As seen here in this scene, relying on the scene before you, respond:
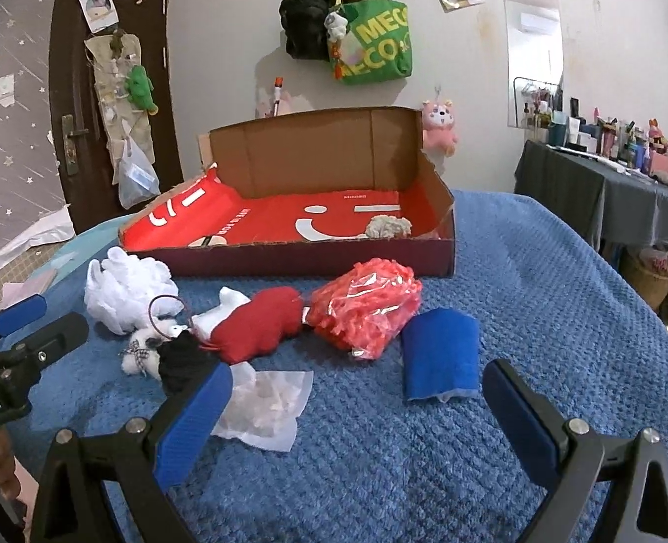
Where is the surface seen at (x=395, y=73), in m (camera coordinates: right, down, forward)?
(0.231, -0.794, 1.014)

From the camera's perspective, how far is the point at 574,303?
0.20 metres

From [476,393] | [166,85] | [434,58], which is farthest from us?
[166,85]

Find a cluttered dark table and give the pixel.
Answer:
(653,208)

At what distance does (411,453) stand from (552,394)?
92mm

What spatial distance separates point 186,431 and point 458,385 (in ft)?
0.43

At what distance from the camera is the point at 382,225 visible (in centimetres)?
30.5

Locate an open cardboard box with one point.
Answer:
(435,188)

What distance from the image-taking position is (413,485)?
0.11 m

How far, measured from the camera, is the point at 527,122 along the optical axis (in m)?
1.06

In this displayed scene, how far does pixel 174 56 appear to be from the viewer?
1.20 meters

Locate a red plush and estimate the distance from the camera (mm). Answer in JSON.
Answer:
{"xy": [259, 327], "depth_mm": 193}

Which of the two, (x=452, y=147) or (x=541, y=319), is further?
(x=452, y=147)

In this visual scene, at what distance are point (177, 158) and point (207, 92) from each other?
421mm

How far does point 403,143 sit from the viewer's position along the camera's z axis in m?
0.43

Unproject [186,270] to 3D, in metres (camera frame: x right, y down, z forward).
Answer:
(-0.153, -0.002, 0.289)

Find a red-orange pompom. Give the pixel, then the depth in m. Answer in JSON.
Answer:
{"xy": [365, 305], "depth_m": 0.171}

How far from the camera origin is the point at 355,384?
0.17 m

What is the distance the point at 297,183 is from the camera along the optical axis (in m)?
0.49

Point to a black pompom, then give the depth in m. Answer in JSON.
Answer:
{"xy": [185, 362], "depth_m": 0.163}

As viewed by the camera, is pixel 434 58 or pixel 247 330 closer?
pixel 247 330

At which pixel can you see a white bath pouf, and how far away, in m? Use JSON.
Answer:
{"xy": [125, 292], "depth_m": 0.197}

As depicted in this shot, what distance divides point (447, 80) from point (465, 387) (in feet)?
4.42
